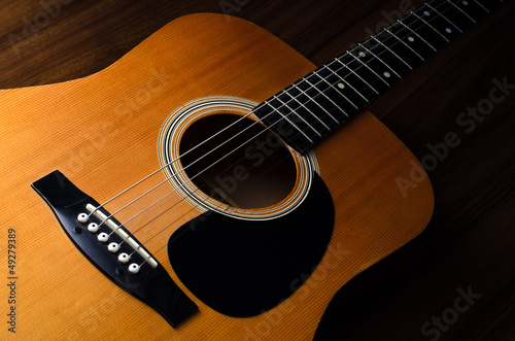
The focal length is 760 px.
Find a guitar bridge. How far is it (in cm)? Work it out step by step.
Position in the image: (114, 249)
Opposite edges: (40, 179), (186, 317)
Span in pixels = sqrt((186 - 40)^2 + (317 - 179)^2) = 201 px
True span ≈ 14.9 cm
Depth = focal length * true span / span in pixels = 760 * 14.9 / 201 = 56.3 cm
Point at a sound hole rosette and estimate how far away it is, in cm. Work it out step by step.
Position in the image: (197, 193)
Opposite edges: (162, 127), (302, 199)
Span in pixels = sqrt((302 - 162)^2 + (199 - 127)^2) = 157 px
True span ≈ 12.9 cm
Depth = focal length * true span / span in pixels = 760 * 12.9 / 157 = 62.4 cm
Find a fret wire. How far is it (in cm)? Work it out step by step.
Position in the image: (307, 109)
Opposite edges: (284, 92), (330, 128)
Span in pixels = sqrt((330 - 284)^2 + (128 - 92)^2) = 58 px
True span ≈ 5.1 cm
Depth = focal length * true span / span in pixels = 760 * 5.1 / 58 = 66.8 cm
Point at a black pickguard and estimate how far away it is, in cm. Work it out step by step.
Position in the image: (252, 254)
Opposite edges: (180, 279), (333, 226)
Span in pixels = sqrt((333 - 180)^2 + (279 - 226)^2) = 162 px
True span ≈ 12.4 cm
Depth = focal length * true span / span in pixels = 760 * 12.4 / 162 = 58.2 cm
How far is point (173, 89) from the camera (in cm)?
64.6
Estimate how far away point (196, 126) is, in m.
0.65
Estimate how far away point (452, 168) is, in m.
0.79
